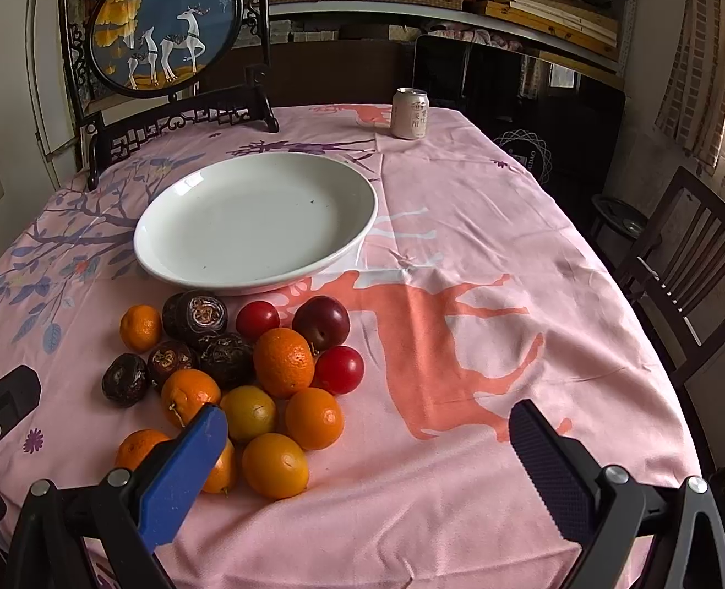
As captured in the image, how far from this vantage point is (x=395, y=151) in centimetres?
50.2

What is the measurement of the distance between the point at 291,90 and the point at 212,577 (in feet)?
4.491

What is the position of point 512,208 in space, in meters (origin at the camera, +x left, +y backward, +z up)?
(-0.188, -0.389, 0.110)

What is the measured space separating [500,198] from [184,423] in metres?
0.422

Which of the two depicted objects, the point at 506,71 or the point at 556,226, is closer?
the point at 556,226

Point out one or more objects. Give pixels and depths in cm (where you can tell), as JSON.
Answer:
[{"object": "empty white plate", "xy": [256, 222], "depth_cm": 34.4}, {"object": "framed deer screen", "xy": [165, 26]}, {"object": "drink can", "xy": [410, 114], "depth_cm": 52.6}]

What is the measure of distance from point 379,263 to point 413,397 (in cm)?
13.6

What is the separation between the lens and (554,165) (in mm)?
1202

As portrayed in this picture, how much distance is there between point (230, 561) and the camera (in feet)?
0.418

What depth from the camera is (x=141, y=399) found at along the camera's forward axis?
20.0cm

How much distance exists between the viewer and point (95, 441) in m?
0.169

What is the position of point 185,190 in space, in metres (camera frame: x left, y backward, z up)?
(0.218, -0.363, 0.130)

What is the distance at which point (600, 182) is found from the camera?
1.213m

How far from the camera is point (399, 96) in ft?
1.701

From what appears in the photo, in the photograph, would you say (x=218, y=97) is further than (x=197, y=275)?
Yes

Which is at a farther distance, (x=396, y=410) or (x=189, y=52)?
(x=189, y=52)

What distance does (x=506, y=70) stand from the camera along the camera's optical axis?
0.988 m

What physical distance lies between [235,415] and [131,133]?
2.083ft
